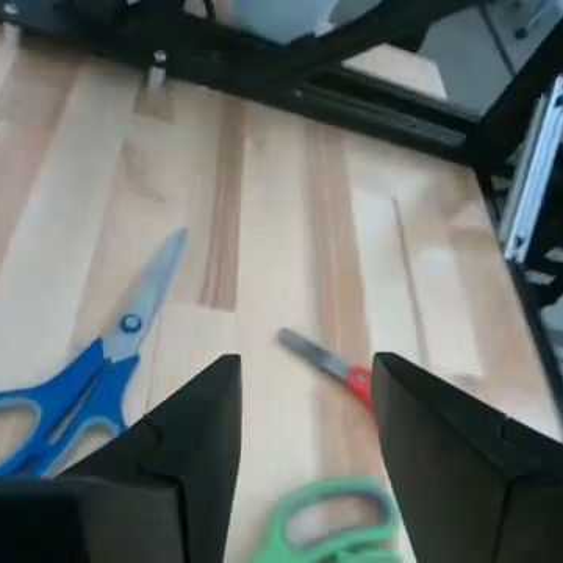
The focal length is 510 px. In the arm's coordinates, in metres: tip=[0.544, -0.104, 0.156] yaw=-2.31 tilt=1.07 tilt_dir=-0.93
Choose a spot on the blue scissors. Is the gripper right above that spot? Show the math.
Blue scissors: at (53, 413)
Where the gripper would land: (180, 544)
Error right in the image ≈ -0.066 m
Error up in the image ≈ 0.048 m
Image right, in the arm's axes = (cos(yaw), sin(yaw)) = (cos(-2.31), sin(-2.31)) = (-0.674, -0.739)
Image up, in the arm's axes = (-sin(yaw), cos(yaw)) = (0.739, -0.674)
Move = error right · image right + error up · image up = -0.066 · (-0.674, -0.739) + 0.048 · (0.739, -0.674) = (0.080, 0.016) m
Target = tip + move = (0.544, -0.104) + (0.080, 0.016) = (0.624, -0.088) m
Distance to move = √(0.080² + 0.016²) = 0.082 m
Lined up (within 0.02 m)? 0.082 ≥ 0.02, so no
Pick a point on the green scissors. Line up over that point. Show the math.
Green scissors: at (330, 524)
Where the gripper would land: (180, 544)
Error right in the image ≈ 0.076 m
Error up in the image ≈ 0.015 m
Image right, in the arm's axes = (cos(yaw), sin(yaw)) = (cos(-2.31), sin(-2.31)) = (-0.674, -0.739)
Image up, in the arm's axes = (-sin(yaw), cos(yaw)) = (0.739, -0.674)
Move = error right · image right + error up · image up = 0.076 · (-0.674, -0.739) + 0.015 · (0.739, -0.674) = (-0.040, -0.066) m
Target = tip + move = (0.544, -0.104) + (-0.040, -0.066) = (0.504, -0.170) m
Distance to move = √((-0.040)² + (-0.066)²) = 0.077 m
Lined up before the move (within 0.02 m)? 0.077 ≥ 0.02, so no
